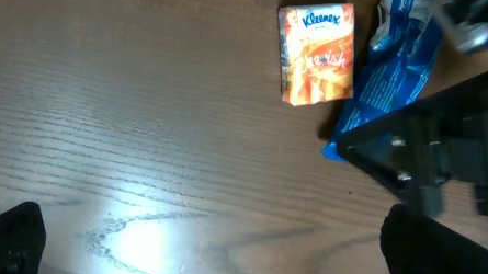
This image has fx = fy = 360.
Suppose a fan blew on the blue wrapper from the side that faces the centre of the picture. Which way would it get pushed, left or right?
right

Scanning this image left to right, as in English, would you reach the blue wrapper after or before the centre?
after

